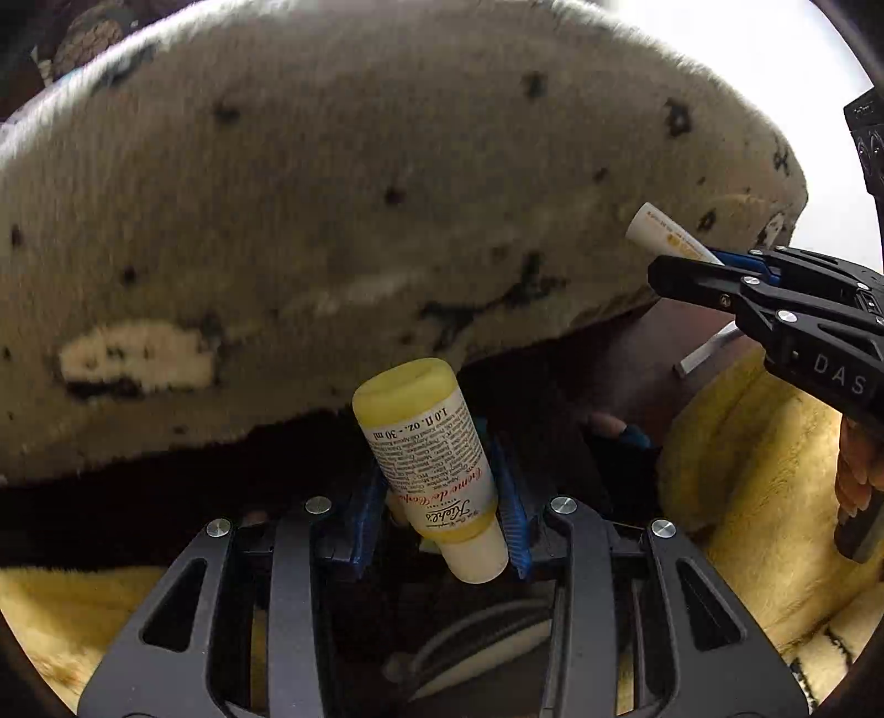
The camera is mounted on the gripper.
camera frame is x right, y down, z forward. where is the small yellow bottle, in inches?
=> (-0.2, 1.1, 3.4)
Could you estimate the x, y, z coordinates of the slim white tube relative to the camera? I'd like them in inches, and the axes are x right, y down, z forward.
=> (3.7, -2.0, 4.5)
